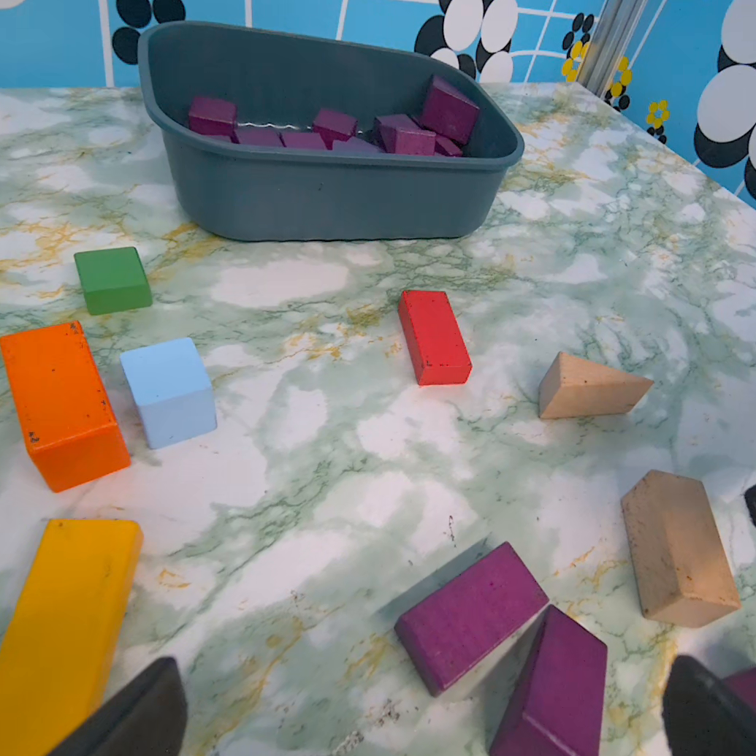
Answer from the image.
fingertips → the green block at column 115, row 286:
24.4 cm
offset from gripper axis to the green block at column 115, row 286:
15.3 cm left, 2.5 cm up
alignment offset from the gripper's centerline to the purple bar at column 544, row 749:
4.5 cm right, 8.7 cm down
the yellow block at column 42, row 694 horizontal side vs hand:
left
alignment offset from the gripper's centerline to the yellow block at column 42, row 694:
11.3 cm left, 5.3 cm down
